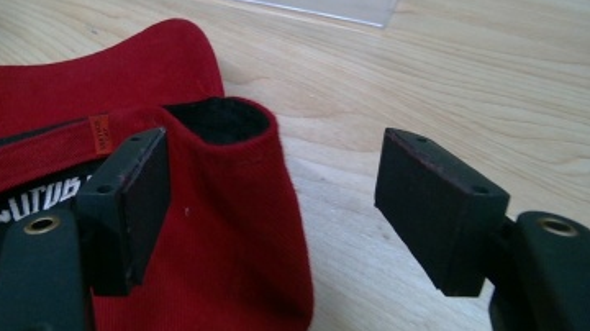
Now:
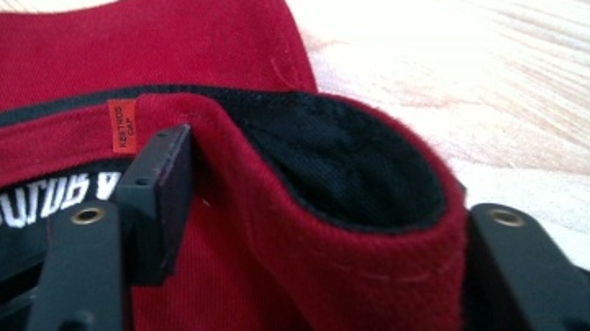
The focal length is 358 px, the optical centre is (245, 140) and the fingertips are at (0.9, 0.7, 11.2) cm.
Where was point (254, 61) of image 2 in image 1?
[191, 85]
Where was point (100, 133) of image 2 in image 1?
[86, 141]
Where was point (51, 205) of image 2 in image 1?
[51, 201]
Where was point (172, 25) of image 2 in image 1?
[137, 68]
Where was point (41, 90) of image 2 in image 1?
[39, 119]
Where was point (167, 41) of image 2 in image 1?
[134, 80]
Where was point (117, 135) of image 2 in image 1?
[97, 141]
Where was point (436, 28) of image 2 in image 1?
[327, 65]
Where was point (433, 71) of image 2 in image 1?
[325, 93]
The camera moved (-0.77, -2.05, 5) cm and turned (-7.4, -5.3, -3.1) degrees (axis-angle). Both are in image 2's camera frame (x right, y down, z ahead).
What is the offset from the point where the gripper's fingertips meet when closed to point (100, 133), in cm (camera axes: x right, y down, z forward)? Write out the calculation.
In image 1: (86, 141)
Lens distortion: small
Corrected for the turn = (86, 141) rotated by (7.4, 5.3, 3.1) degrees = (124, 88)
Parallax in y = 88 - 133 = -45 px
Pixels from centre = 88 - 140 = -52 px
Depth = (focal length * move down - pixels from centre * move ahead) / parallax = (358 * (-2.05) - (-52) * 5) / (-45) = (-733.9 - (-260)) / (-45) = -473.9 / (-45) = 10.5 cm
Right of the camera = (x - centre x) * depth / focal length = (100 - 245) * 10.5 / 358 = -4.3 cm
Down from the camera = (y - centre y) * depth / focal length = (133 - 140) * 10.5 / 358 = -0.2 cm
Offset = (right, down, depth) - fingertips = (-4.3, -0.2, 10.5) - (0.9, 0.7, 11.2) = (-5.2, -0.9, -0.7) cm
Between the fingers? no
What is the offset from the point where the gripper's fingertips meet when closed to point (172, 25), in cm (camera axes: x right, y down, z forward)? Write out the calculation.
In image 1: (137, 68)
Lens distortion: small
Corrected for the turn = (137, 68) rotated by (7.4, 5.3, 3.1) degrees = (174, 16)
Parallax in y = 16 - 25 = -9 px, too small to triangulate
Depth by eye: about 14.7 cm
Right of the camera = (x - centre x) * depth / focal length = (172 - 245) * 14.7 / 358 = -3.0 cm
Down from the camera = (y - centre y) * depth / focal length = (25 - 140) * 14.7 / 358 = -4.7 cm
Offset = (right, down, depth) - fingertips = (-3.0, -4.7, 14.7) - (0.9, 0.7, 11.2) = (-3.9, -5.4, 3.5) cm
Between the fingers? no
